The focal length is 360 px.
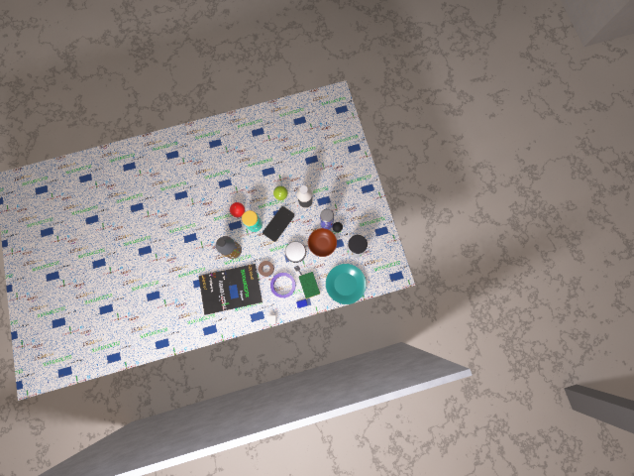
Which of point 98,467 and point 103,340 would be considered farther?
point 103,340

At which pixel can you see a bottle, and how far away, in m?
(304, 197), 1.368 m

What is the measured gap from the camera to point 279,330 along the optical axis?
2.12 metres

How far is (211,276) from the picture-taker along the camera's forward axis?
1426 millimetres

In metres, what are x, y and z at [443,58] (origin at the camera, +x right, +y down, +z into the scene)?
(0.876, -1.247, 2.465)

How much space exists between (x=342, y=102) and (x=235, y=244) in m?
0.79

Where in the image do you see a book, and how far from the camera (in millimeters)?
[230, 289], 1414 millimeters

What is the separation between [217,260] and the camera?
1.45 metres

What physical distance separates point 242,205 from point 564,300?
1.97 metres

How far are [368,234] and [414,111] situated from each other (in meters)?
1.32

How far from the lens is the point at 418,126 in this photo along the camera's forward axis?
7.758 feet

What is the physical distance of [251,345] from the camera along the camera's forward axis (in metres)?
2.10

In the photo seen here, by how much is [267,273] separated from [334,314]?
833 millimetres

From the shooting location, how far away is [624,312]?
2099 mm

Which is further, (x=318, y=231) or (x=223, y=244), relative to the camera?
(x=318, y=231)

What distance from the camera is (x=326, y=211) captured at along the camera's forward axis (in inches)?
53.01

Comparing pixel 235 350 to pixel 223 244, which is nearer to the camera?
pixel 223 244

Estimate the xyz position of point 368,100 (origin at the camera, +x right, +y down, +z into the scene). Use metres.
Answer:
(0.346, -0.930, 2.410)

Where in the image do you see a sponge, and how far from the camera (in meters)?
(309, 285), 1.397 meters

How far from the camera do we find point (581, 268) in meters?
2.16
